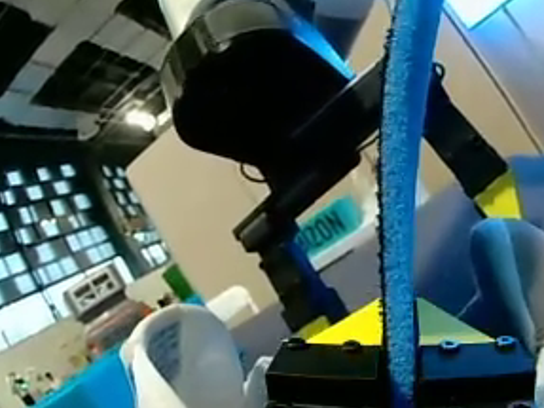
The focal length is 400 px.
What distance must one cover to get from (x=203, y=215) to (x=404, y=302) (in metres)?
2.63

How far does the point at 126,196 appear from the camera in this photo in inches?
271.23

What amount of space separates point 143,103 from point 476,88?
19.817 ft

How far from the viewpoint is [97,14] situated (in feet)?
15.28

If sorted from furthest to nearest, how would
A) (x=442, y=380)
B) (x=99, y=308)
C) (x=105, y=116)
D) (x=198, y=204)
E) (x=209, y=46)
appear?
(x=105, y=116) → (x=99, y=308) → (x=198, y=204) → (x=209, y=46) → (x=442, y=380)

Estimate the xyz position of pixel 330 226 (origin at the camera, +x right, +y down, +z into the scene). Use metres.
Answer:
(0.257, 0.100, 1.758)

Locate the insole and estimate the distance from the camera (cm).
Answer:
(416,63), 6.7 cm

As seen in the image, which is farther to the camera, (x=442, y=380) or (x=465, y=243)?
(x=465, y=243)

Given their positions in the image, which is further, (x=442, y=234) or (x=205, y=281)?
(x=205, y=281)

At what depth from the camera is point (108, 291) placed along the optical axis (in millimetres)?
3534

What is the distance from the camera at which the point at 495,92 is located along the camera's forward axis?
68.97 inches

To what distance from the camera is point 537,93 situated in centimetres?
167.7

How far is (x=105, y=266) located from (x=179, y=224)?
141.2cm

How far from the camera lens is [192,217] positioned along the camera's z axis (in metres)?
2.69

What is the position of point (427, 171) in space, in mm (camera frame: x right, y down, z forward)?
(819, -165, 2002)

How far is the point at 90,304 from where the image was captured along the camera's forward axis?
3393 mm

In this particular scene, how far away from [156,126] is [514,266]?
7092 millimetres

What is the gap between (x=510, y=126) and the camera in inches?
69.30
